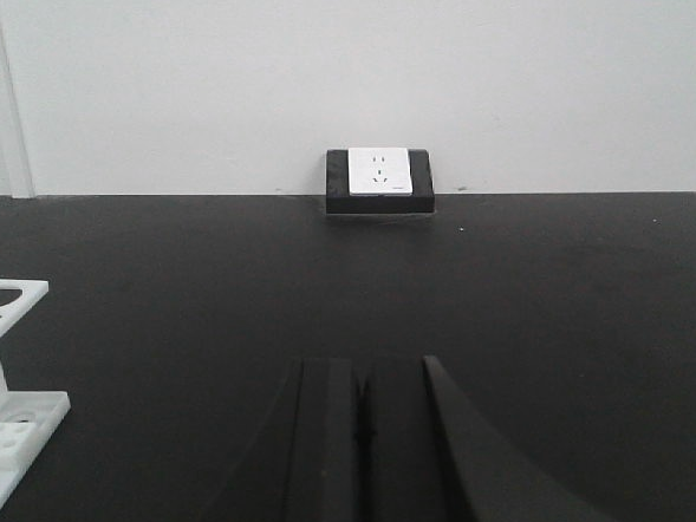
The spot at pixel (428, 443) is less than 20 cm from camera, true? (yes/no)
yes
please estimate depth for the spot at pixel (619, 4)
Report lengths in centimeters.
77.4 cm
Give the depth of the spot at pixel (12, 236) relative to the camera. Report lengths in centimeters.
68.8 cm
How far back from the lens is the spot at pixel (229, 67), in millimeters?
795 mm
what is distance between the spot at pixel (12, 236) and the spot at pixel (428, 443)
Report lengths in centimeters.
72.0 cm
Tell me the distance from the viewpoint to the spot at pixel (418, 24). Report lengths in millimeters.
778 mm
